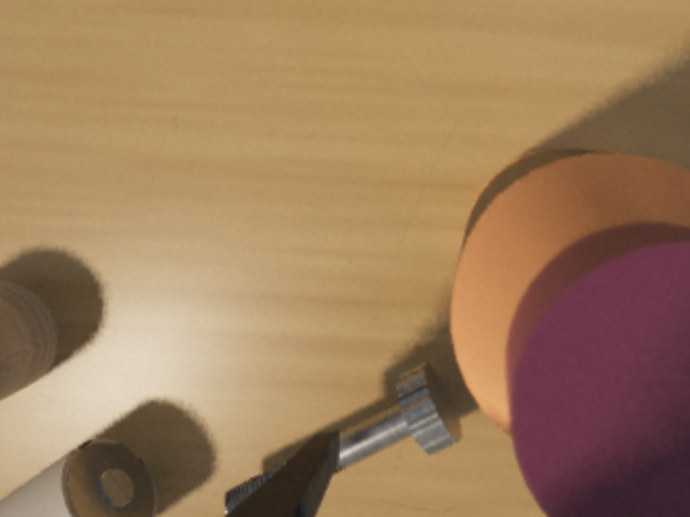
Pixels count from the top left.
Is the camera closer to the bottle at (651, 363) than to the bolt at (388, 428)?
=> Yes
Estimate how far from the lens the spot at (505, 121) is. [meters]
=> 0.141 meters
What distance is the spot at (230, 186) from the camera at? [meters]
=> 0.158 meters
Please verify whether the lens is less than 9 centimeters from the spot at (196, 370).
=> No
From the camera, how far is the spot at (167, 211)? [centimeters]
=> 16.3 centimeters
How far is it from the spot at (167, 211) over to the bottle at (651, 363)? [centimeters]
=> 13.3 centimeters
